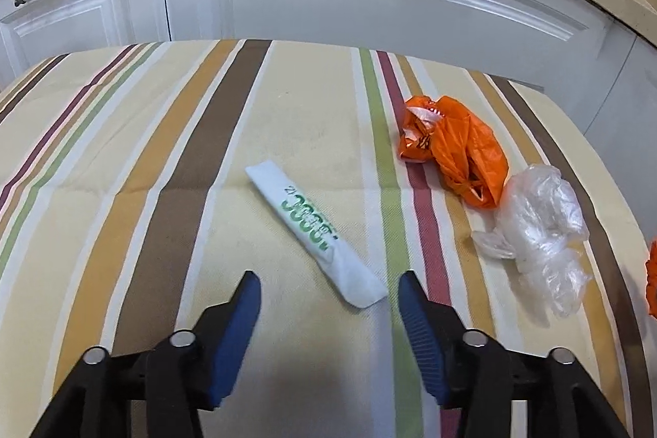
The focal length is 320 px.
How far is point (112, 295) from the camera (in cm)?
12.1
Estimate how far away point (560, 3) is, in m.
0.349
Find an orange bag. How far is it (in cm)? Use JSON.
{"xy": [441, 130], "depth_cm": 16.8}
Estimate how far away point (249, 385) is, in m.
0.108
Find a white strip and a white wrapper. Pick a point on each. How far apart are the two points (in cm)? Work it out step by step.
White strip: at (115, 302), depth ≈ 11.9 cm
White wrapper: at (359, 286), depth ≈ 13.6 cm
Difference in the image plane ≈ 11.6 cm
Depth difference = 13.6 - 11.9 = 1.7 cm
Straight-line distance = √(difference in the image plane² + depth difference²) = √(11.6² + 1.7²) = 11.7 cm
